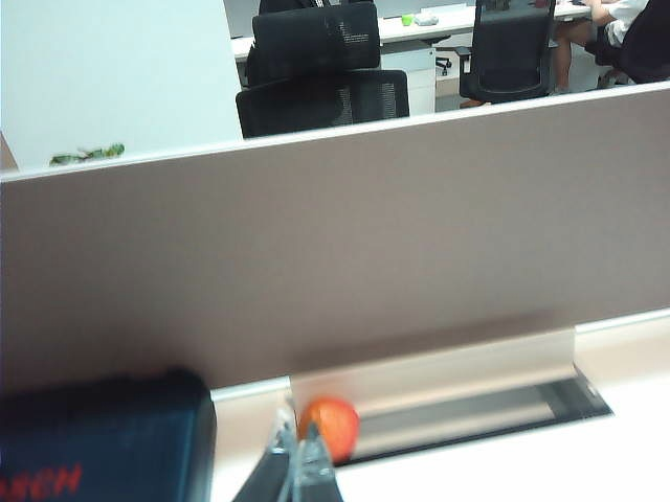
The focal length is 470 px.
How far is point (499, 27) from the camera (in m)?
3.085
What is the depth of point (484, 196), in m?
0.512
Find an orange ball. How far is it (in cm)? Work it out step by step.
Location: (334, 427)
Edges: (304, 406), (356, 442)
Span in the image = sqrt((356 - 304)**2 + (442 - 406)**2) = 63 px
True span ~ 7.1 cm
Distance from the camera = focal length * true span / span in the image = 470 * 7.1 / 63 = 53.0 cm
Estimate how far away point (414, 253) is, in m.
0.539
